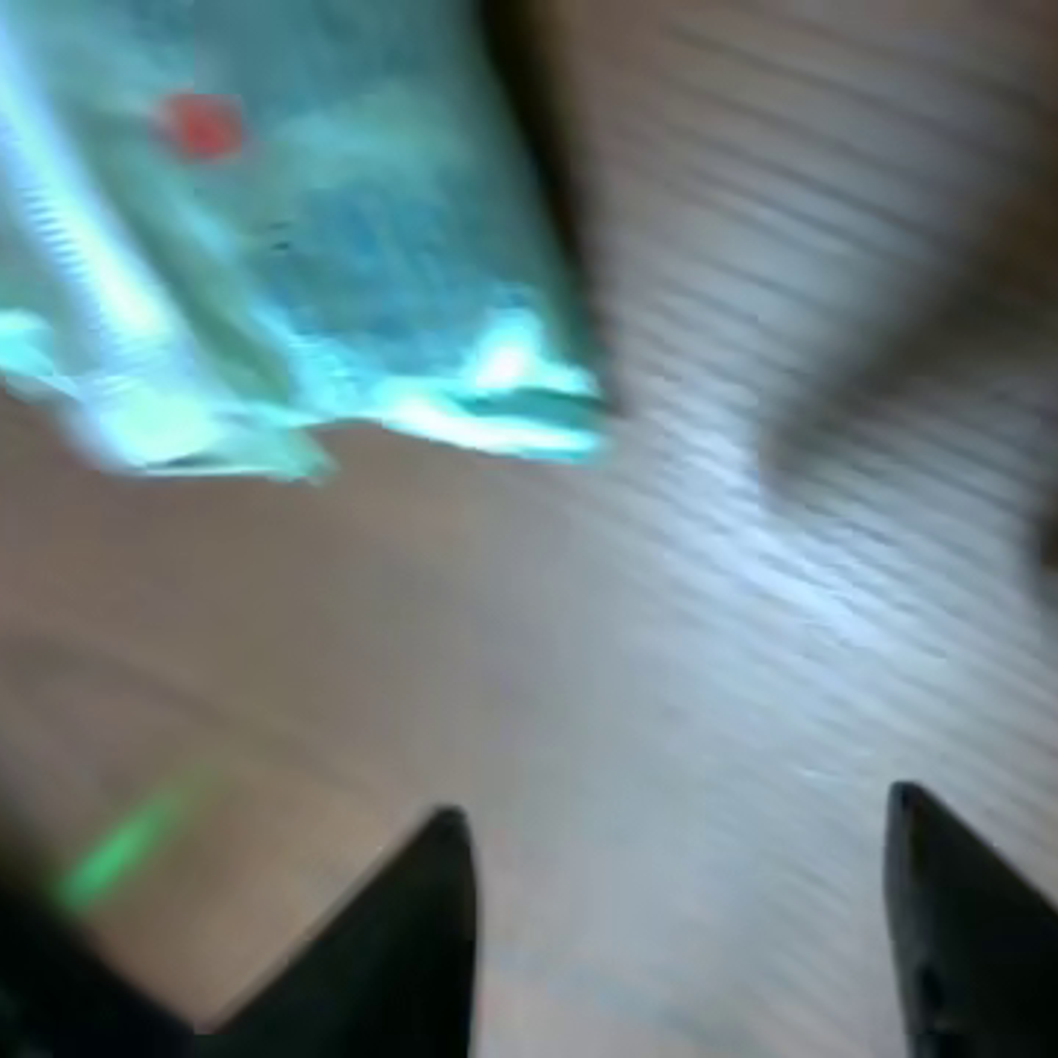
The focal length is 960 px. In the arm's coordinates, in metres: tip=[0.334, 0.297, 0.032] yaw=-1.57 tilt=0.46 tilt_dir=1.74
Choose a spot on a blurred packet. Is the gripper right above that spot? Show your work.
Blurred packet: pixel (280, 268)
Where the gripper would land: (790, 659)
Offset right in the image ≈ -0.041 m
Offset up in the image ≈ 0.054 m
Image right, in the arm's axes = (cos(yaw), sin(yaw)) = (cos(-1.57), sin(-1.57)) = (0.001, -1.000)
Image up, in the arm's axes = (-sin(yaw), cos(yaw)) = (1.000, 0.001)
Move = offset right × image right + offset up × image up = -0.041 × (0.001, -1.000) + 0.054 × (1.000, 0.001) = (0.054, 0.041) m
New position = tip + move = (0.334, 0.297) + (0.054, 0.041) = (0.388, 0.338) m
Distance to move = √(0.054² + 0.041²) = 0.068 m
Lined up (within 0.02 m)? 0.068 ≥ 0.02, so no
